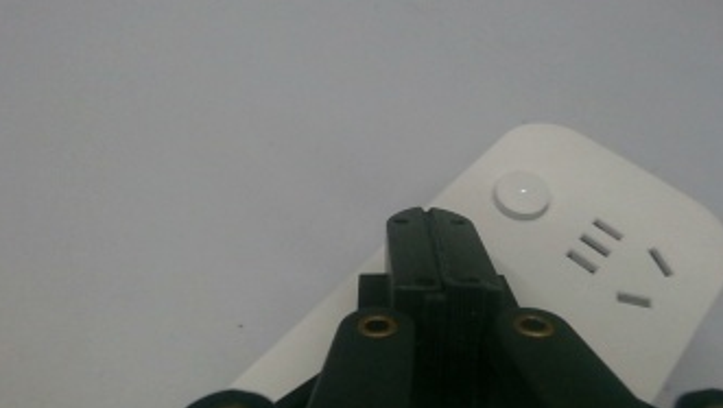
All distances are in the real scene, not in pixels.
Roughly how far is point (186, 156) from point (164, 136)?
0.01 meters

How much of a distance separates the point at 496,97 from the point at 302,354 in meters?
0.14

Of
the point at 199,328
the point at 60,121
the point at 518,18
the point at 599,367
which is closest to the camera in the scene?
the point at 599,367

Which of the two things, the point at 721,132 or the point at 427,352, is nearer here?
the point at 427,352

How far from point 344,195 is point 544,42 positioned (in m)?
0.13

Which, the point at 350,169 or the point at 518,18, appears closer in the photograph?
the point at 350,169

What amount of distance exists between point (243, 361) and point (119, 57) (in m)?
0.15

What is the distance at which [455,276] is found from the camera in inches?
3.05

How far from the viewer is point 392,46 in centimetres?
21.9

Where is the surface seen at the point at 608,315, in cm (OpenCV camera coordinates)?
(5.9, 2.7, 11.1)

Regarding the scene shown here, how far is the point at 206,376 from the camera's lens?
134 millimetres

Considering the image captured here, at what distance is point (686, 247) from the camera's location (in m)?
0.12

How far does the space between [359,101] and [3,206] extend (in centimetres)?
13.5

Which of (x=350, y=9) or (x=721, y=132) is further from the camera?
(x=350, y=9)

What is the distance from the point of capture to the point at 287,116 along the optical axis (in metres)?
0.19

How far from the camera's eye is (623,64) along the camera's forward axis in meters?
0.21

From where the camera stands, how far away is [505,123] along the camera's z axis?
19.1 cm

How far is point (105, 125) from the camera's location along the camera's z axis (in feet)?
0.63

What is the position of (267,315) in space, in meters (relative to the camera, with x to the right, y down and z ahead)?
(-0.029, 0.034, 0.145)

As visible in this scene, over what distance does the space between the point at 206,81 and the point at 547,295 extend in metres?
0.16

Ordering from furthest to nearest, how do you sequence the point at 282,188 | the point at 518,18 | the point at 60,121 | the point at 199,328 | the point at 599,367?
1. the point at 518,18
2. the point at 60,121
3. the point at 282,188
4. the point at 199,328
5. the point at 599,367

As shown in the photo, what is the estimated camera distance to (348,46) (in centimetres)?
21.9

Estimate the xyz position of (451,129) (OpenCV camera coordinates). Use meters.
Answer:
(0.036, -0.029, 0.189)
